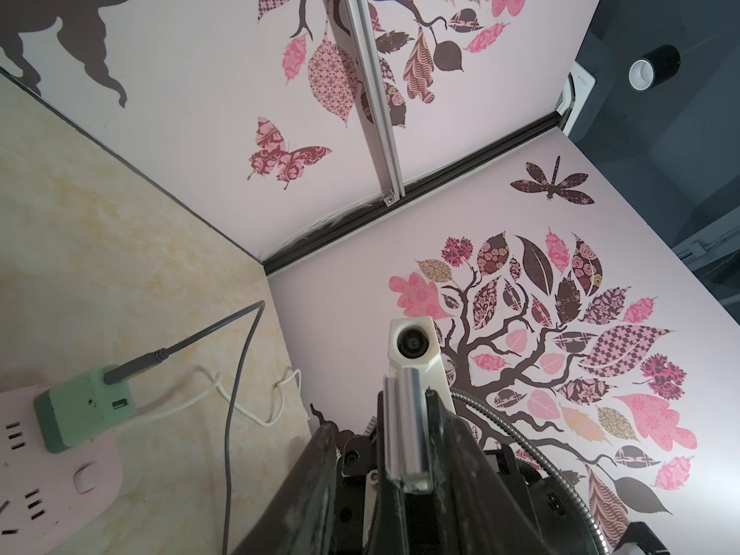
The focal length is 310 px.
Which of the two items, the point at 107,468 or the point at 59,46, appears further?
the point at 59,46

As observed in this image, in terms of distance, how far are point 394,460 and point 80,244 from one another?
0.420 metres

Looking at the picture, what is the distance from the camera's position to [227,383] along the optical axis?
49.1 cm

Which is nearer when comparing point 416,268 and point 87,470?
point 87,470

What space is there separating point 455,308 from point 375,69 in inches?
20.72

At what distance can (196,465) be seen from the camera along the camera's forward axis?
1.225 feet

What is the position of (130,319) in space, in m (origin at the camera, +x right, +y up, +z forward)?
(-0.271, -0.044, 0.370)

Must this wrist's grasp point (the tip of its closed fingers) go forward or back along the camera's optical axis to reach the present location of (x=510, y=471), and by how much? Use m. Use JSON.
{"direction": "forward", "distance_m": 0.068}

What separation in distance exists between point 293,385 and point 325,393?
4.22 inches

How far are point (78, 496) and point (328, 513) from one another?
0.821 ft

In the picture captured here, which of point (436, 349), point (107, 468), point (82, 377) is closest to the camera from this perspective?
point (436, 349)

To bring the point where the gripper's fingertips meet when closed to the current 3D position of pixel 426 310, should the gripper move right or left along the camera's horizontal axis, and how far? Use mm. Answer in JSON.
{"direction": "right", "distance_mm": 141}

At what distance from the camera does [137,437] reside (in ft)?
1.054

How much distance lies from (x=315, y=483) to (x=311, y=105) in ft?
2.074

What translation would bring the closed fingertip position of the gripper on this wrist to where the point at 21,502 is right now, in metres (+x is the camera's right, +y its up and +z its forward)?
(-0.213, -0.079, 0.106)

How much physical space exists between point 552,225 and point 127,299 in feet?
2.908

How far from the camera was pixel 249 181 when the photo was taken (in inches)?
26.45

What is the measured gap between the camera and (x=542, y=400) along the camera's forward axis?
2.219 feet

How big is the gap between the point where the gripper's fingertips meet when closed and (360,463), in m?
0.086

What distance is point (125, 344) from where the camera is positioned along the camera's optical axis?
1.155 ft

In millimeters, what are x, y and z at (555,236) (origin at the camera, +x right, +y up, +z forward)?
(487, 102, 783)

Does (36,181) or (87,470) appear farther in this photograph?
(36,181)

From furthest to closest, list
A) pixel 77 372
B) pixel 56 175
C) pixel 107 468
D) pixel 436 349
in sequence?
pixel 56 175 > pixel 77 372 > pixel 107 468 > pixel 436 349

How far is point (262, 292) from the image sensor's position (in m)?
0.768

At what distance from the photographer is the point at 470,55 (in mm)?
617

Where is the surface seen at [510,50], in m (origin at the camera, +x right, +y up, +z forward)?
(0.306, 0.463, 0.643)

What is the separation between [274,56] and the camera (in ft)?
1.615
